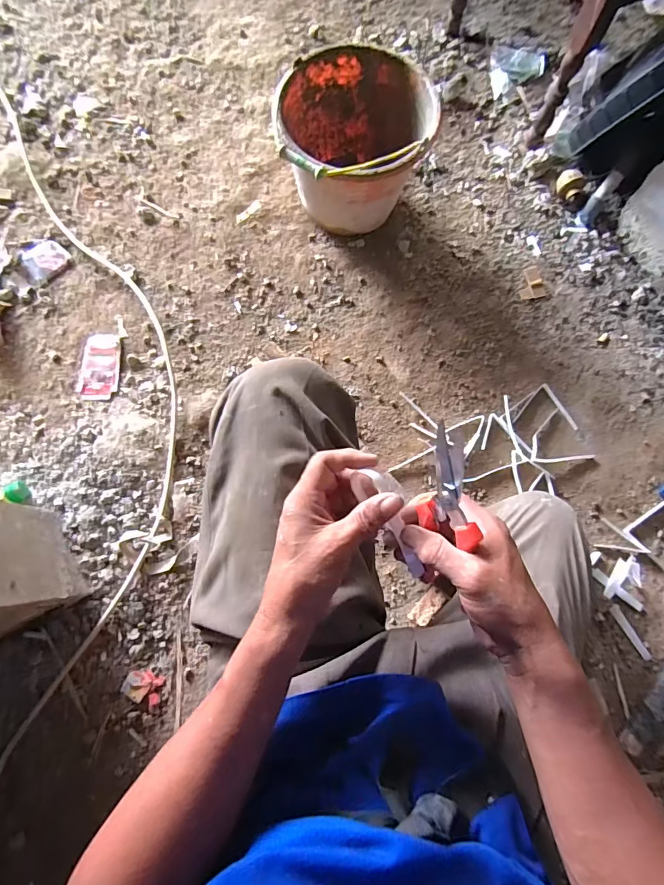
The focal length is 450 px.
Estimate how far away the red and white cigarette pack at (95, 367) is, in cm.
81.1
